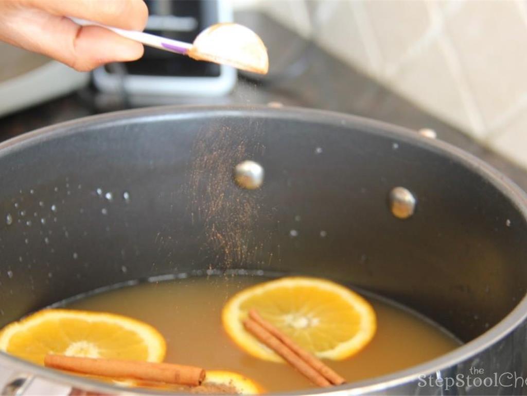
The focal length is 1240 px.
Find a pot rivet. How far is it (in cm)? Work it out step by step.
Location: (402, 202)
Edges: (397, 187), (407, 218)
Size in pixels = sqrt((407 - 397)**2 + (218 - 187)**2) = 33 px
Physical size ~ 1.7 cm
Depth = focal length * physical size / size in pixels = 1240 * 1.7 / 33 = 63.9 cm
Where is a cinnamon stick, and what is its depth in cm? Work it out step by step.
Location: (129, 369)
Edges: (44, 361), (203, 377)
Size in pixels = sqrt((203 - 44)**2 + (377 - 361)**2) = 160 px
Physical size ~ 7.3 cm
Depth = focal length * physical size / size in pixels = 1240 * 7.3 / 160 = 56.6 cm
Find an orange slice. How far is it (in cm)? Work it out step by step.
Location: (303, 317)
Edges: (223, 311), (375, 323)
Size in pixels = sqrt((375 - 223)**2 + (323 - 311)**2) = 152 px
Physical size ~ 8.0 cm
Depth = focal length * physical size / size in pixels = 1240 * 8.0 / 152 = 65.3 cm
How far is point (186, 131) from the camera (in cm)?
65.0
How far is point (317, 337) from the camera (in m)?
0.633
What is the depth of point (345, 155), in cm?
64.9
